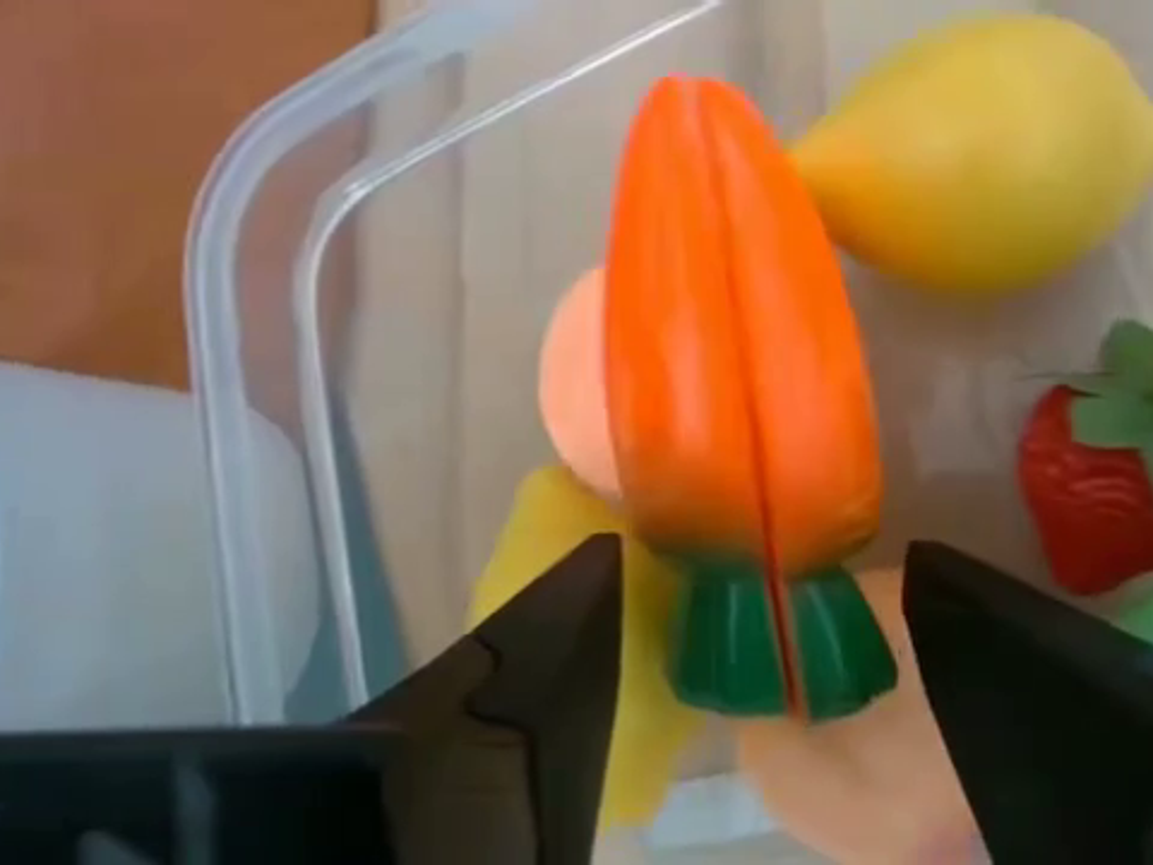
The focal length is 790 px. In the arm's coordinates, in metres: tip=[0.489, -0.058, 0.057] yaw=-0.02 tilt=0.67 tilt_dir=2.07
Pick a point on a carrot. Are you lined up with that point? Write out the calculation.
Carrot: pixel (736, 421)
Where the gripper would land if lowered straight down: (756, 573)
Gap right in the picture ≈ 0.002 m
Gap up in the picture ≈ 0.019 m
Picture right, in the arm's axes = (cos(yaw), sin(yaw)) = (cos(-0.02), sin(-0.02)) = (1.000, -0.020)
Picture up, in the arm's axes = (-sin(yaw), cos(yaw)) = (0.020, 1.000)
Move = gap right × picture right + gap up × picture up = 0.002 × (1.000, -0.020) + 0.019 × (0.020, 1.000) = (0.002, 0.019) m
Target = tip + move = (0.489, -0.058) + (0.002, 0.019) = (0.491, -0.039) m
Length of the move = √(0.002² + 0.019²) = 0.019 m
Lined up (within 0.02 m)? 0.019 < 0.02, so yes
